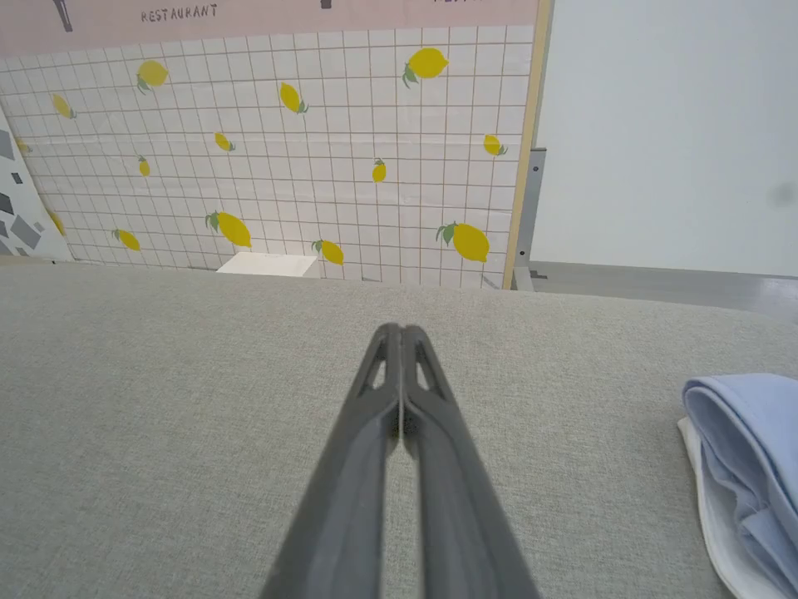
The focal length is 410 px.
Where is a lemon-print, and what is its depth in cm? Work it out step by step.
Position in the image: (472, 244)
Endpoints: (438, 227), (487, 251)
Apparent size = √((487 − 438)² + (251 − 227)²) = 55 px
True size ≈ 12.3 cm
Depth = focal length × true size ÷ apparent size = 410 × 12.3 ÷ 55 = 91.7 cm
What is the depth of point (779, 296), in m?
1.01
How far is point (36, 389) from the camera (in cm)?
32.3
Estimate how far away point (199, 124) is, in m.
0.92
